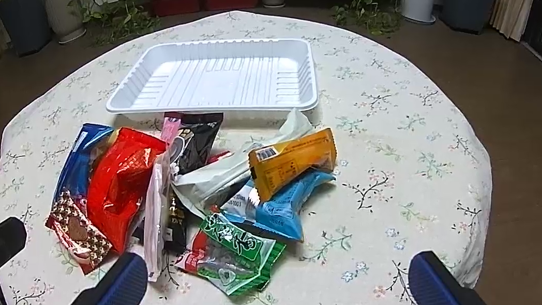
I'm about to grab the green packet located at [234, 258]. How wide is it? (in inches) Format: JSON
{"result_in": 2.0}

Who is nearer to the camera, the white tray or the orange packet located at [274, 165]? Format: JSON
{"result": "orange packet"}

